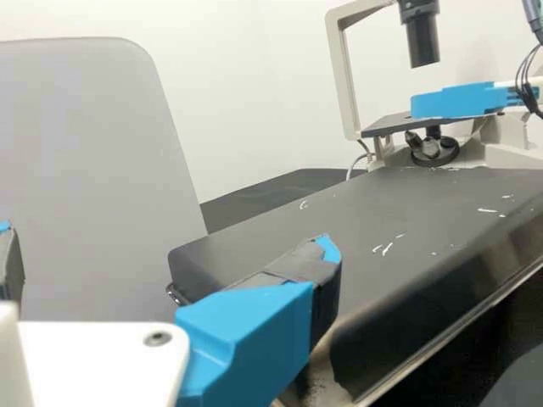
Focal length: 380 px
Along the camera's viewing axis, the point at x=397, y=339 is 0.8 feet out.
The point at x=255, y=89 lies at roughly 4.4 feet from the camera.
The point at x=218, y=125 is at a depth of 4.2 feet.
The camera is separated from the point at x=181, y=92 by 3.9 feet.
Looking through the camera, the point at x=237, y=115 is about 4.3 feet away.
